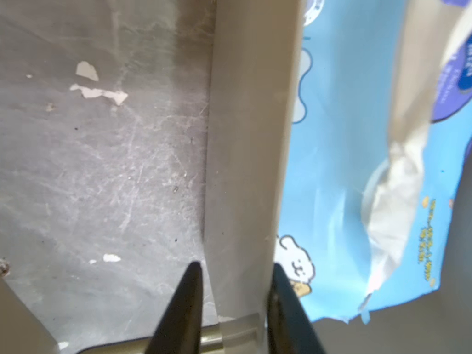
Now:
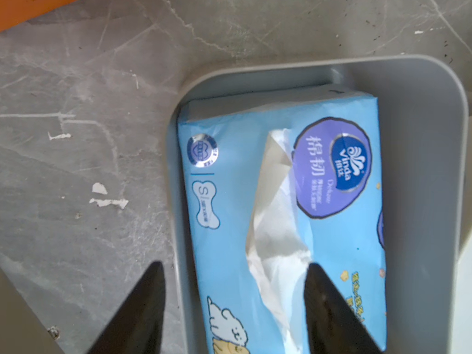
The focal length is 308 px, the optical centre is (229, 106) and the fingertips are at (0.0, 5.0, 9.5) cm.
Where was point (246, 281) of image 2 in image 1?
[326, 196]
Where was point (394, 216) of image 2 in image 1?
out of view
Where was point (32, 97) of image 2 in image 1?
out of view
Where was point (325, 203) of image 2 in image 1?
[439, 103]
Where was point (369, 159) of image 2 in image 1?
out of view
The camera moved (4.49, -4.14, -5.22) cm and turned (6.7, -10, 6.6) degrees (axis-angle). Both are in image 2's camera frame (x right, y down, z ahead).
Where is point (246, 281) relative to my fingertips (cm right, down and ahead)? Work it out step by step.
In image 1: (326, 196)
Lens distortion: small
Without the rotation = (326, 196) rotated by (-6.7, 10, -6.6) degrees = (408, 229)
Parallax in x = 408 - 246 = 162 px
Pixels from centre = 408 - 229 = 179 px
Depth = (focal length * move right - pixels from centre * move ahead) / parallax = (308 * 4.49 - 179 * (-5.22)) / 162 = (1382.92 - (-934.38)) / 162 = 2317.3 / 162 = 14.3 cm
Right of the camera: about 0.8 cm
Down from the camera: about 7.6 cm
From the fingertips = (right, down, depth) - fingertips = (0.8, 7.6, 14.3) - (0.0, 5.0, 9.5) = (0.8, 2.6, 4.8) cm
Would closing now pinch that exact spot? no
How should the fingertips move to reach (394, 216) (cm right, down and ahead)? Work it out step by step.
In image 1: out of view, so can't triangulate
Estimated depth: about 16.6 cm
Right of the camera: about 8.9 cm
Down from the camera: about 5.6 cm
From the fingertips = (right, down, depth) - fingertips = (8.9, 5.6, 16.6) - (0.0, 5.0, 9.5) = (8.9, 0.6, 7.1) cm
Would closing now pinch that exact spot? no
